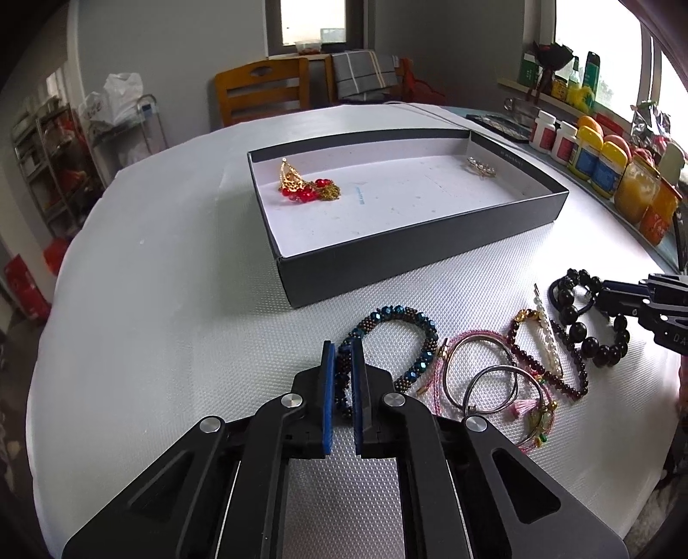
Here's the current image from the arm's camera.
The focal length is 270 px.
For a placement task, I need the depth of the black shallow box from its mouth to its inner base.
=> approximately 3.8 cm
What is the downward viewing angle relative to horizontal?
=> approximately 49 degrees
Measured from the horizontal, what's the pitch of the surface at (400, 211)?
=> approximately 1 degree
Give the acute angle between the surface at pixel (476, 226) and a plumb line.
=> approximately 3 degrees
